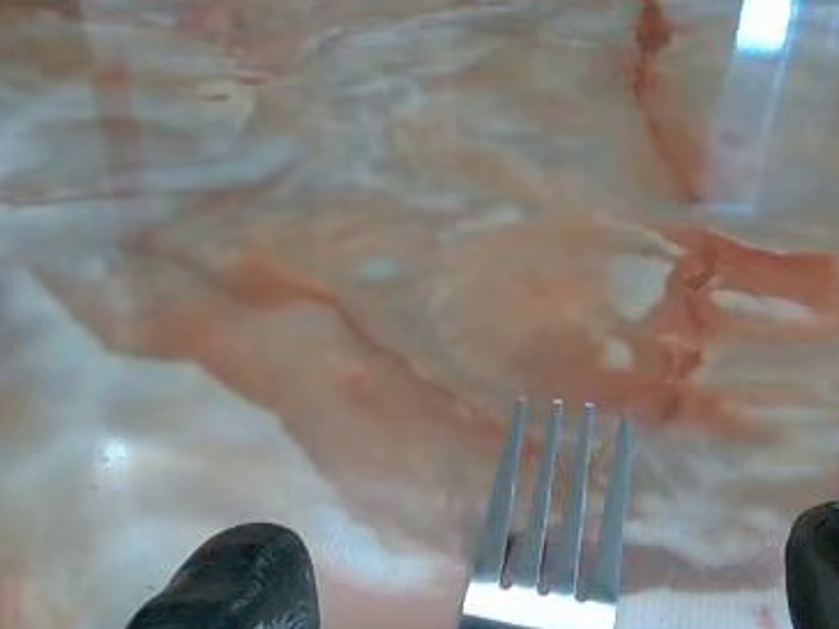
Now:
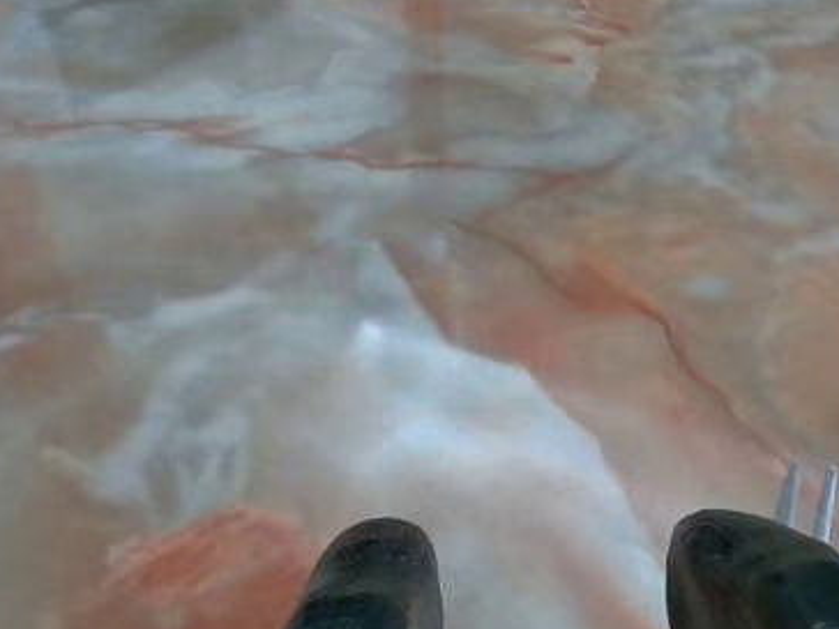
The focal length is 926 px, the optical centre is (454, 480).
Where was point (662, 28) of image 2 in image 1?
[315, 67]
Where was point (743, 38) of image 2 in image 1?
[391, 69]
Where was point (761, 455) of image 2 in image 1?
[444, 403]
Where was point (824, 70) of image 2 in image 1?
[468, 89]
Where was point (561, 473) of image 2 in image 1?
[241, 452]
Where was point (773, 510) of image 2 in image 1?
[461, 449]
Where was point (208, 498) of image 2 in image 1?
out of view
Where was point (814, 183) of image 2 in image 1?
[470, 175]
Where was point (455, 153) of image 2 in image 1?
[109, 185]
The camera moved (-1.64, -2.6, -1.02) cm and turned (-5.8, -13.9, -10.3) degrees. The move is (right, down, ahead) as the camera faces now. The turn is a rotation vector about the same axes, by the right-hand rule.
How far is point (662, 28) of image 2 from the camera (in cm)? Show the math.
Same point in image 1: (315, 67)
Lens distortion: small
With the camera's turn undone = (315, 67) rotated by (5.8, 13.9, 10.3) degrees = (628, -51)
Parallax in y = -51 - 28 = -79 px
Pixels from centre = -51 - 480 = -531 px
Depth = (focal length · move down - pixels from centre · move ahead) / parallax = (926 · (-2.6) - (-531) · (-1.02)) / (-79) = (-2407.6 - 541.62) / (-79) = -2949.22 / (-79) = 37.3 cm
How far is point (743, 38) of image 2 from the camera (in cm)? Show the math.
Same point in image 1: (391, 69)
Lens distortion: small
With the camera's turn undone = (391, 69) rotated by (5.8, 13.9, 10.3) degrees = (709, -44)
Parallax in y = -44 - 38 = -82 px
Pixels from centre = -44 - 480 = -524 px
Depth = (focal length · move down - pixels from centre · move ahead) / parallax = (926 · (-2.6) - (-524) · (-1.02)) / (-82) = (-2407.6 - 534.48) / (-82) = -2942.08 / (-82) = 35.9 cm
